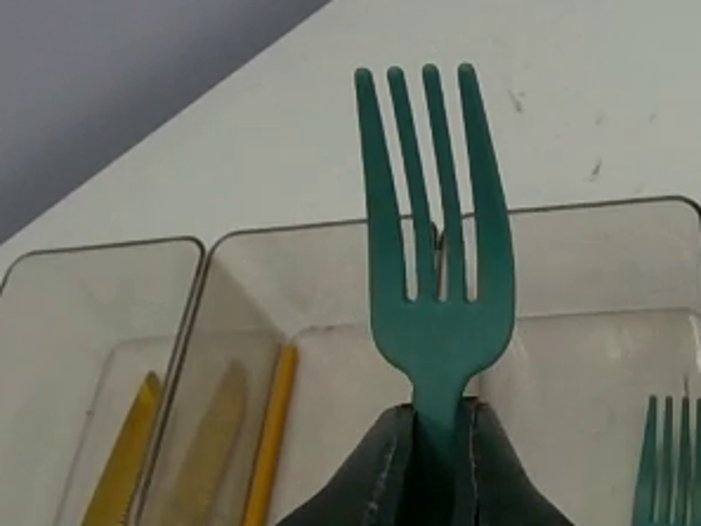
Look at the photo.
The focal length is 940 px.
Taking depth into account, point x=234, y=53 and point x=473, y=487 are 408mm apart.
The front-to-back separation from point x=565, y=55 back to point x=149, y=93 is 82mm.
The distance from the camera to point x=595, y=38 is 389mm.
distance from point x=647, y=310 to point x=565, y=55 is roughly 136mm
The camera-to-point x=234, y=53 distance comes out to 483mm.
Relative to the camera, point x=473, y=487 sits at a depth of 102mm.
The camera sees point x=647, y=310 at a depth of 301mm.
